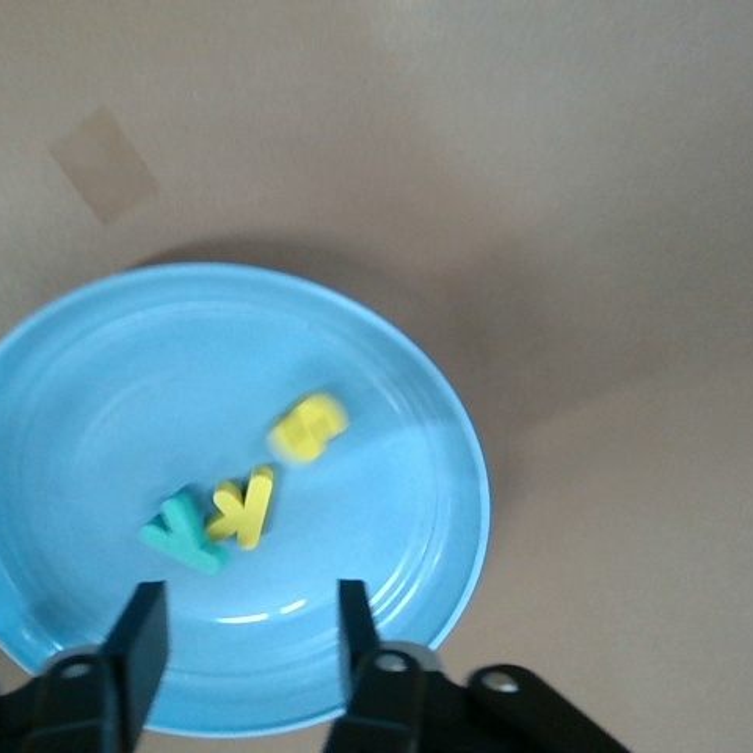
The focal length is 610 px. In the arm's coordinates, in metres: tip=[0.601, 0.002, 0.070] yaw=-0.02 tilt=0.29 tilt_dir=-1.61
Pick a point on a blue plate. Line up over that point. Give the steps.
Blue plate: pixel (145, 388)
Spot straight below the gripper: (262, 485)
Gap right in the image ≈ -0.042 m
Gap up in the image ≈ 0.037 m
Image right, in the arm's axes = (cos(yaw), sin(yaw)) = (cos(-0.02), sin(-0.02)) = (1.000, -0.020)
Image up, in the arm's axes = (-sin(yaw), cos(yaw)) = (0.020, 1.000)
Move = gap right · image right + gap up · image up = -0.042 · (1.000, -0.020) + 0.037 · (0.020, 1.000) = (-0.041, 0.038) m
Target = tip + move = (0.601, 0.002) + (-0.041, 0.038) = (0.560, 0.040) m
Distance to move = √((-0.041)² + 0.038²) = 0.056 m
Lined up before moving (within 0.02 m)? 0.056 ≥ 0.02, so no
